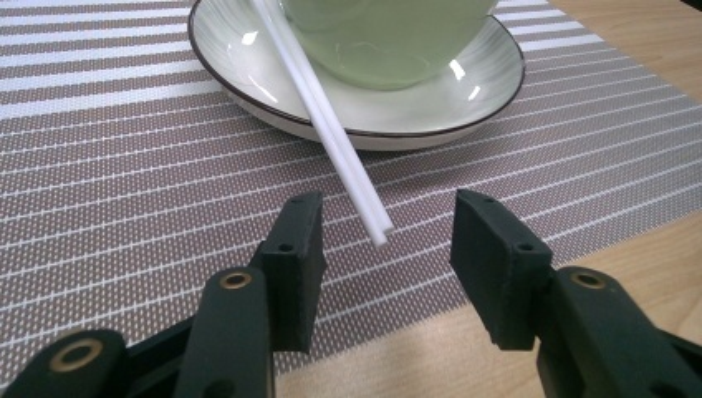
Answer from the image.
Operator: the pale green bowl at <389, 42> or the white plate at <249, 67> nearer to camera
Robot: The pale green bowl
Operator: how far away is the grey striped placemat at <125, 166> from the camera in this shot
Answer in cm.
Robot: Around 16.0 centimeters
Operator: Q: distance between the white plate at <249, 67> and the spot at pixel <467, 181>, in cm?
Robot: Around 13.5 centimeters
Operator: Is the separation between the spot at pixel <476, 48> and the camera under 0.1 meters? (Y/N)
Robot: N
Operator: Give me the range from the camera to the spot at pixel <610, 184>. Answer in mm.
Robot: Around 188 millimeters
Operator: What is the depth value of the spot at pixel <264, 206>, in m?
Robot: Around 0.156 meters
